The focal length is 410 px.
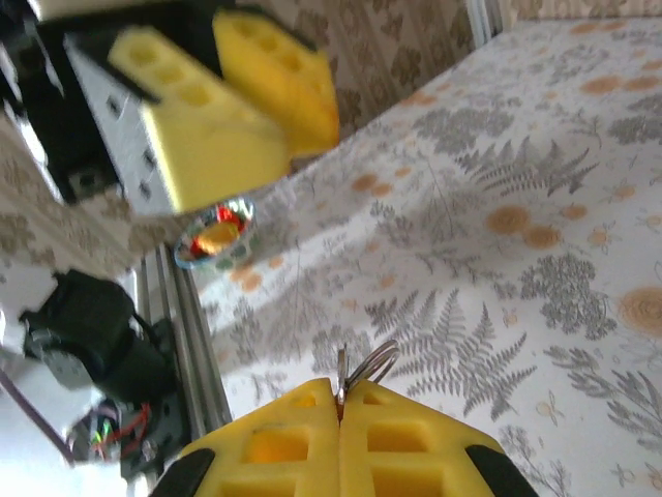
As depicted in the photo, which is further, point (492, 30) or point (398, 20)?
point (492, 30)

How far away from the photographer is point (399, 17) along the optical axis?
2.329 ft

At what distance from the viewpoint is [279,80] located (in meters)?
0.136

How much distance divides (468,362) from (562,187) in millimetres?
206

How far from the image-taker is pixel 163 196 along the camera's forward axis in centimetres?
12.3

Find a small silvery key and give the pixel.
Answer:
(341, 364)

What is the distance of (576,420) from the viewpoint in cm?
24.8

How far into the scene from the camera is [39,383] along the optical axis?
1.843 ft

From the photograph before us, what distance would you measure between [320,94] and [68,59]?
0.083 m

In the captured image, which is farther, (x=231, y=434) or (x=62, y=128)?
(x=62, y=128)

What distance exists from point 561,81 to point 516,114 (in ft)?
0.257

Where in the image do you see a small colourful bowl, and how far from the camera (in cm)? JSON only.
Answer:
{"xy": [214, 234], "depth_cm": 53.4}

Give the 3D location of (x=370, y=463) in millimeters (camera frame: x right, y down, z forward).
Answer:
(6, 32, 60)

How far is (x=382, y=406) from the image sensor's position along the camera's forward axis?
0.077 meters

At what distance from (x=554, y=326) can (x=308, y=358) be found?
0.687 feet

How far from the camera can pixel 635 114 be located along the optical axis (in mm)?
417

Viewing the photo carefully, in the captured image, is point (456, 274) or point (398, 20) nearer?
point (456, 274)

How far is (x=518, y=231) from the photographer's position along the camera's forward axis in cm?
37.5

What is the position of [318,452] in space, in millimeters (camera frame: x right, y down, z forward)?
(-3, 32, 63)
